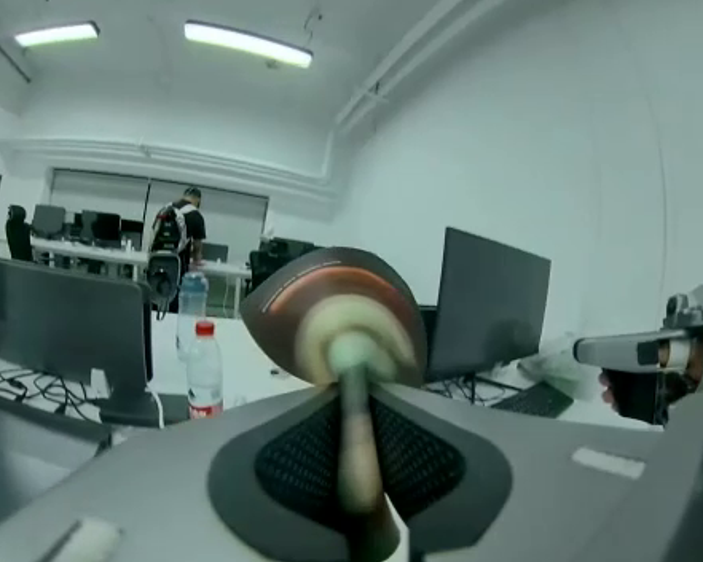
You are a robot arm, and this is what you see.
- the point at (155,177) distance to camera: 2.70 m
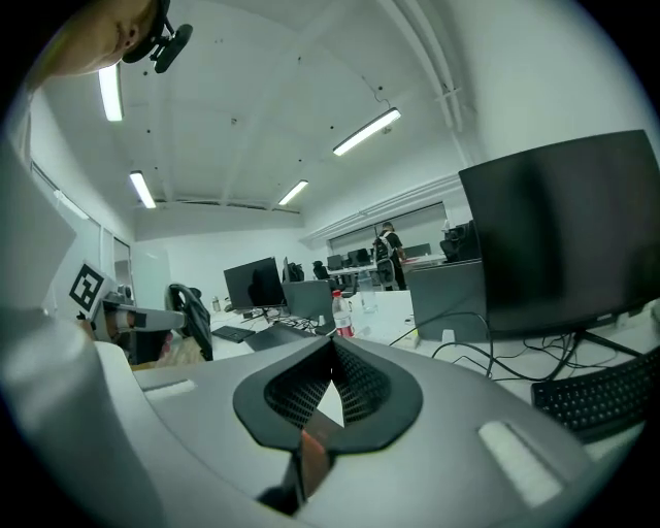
- the point at (292,154) distance to camera: 2.89 m
